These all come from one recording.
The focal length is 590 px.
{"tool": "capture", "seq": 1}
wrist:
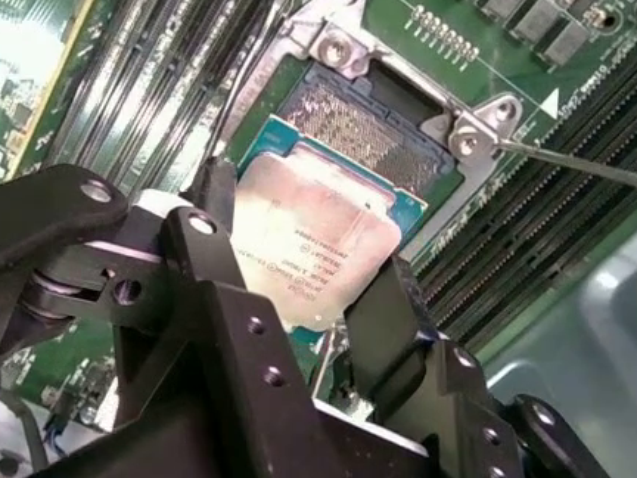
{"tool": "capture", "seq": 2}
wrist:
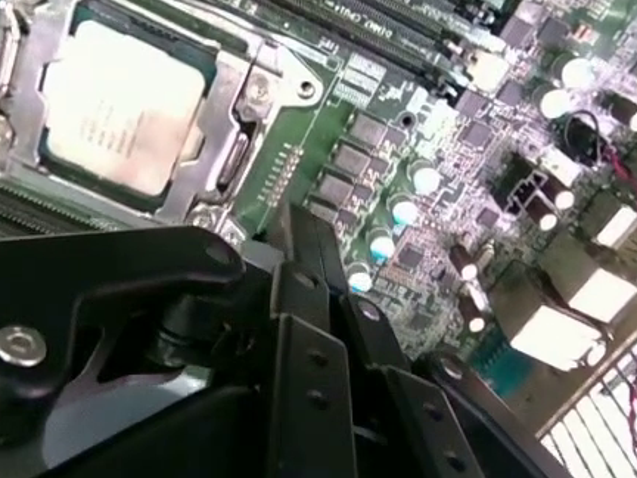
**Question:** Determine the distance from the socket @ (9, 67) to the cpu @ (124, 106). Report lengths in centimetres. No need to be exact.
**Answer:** 4 cm

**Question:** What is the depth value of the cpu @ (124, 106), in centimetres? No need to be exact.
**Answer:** 17 cm

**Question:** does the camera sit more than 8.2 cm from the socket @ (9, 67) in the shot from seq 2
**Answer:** yes

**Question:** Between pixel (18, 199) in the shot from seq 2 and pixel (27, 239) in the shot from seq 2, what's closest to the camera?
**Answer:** pixel (27, 239) in the shot from seq 2

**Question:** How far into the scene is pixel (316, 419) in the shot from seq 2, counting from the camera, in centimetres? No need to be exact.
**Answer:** 8 cm

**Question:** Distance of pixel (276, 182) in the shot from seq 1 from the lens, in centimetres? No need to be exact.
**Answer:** 14 cm

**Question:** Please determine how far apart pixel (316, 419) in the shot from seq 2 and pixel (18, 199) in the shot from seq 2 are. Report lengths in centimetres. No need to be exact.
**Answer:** 15 cm

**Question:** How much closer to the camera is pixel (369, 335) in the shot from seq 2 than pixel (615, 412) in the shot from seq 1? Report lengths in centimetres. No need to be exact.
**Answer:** 5 cm

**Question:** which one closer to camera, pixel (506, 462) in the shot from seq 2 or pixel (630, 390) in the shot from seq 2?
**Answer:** pixel (506, 462) in the shot from seq 2

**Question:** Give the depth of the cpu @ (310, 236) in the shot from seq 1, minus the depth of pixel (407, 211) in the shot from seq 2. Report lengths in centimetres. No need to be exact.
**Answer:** -4 cm

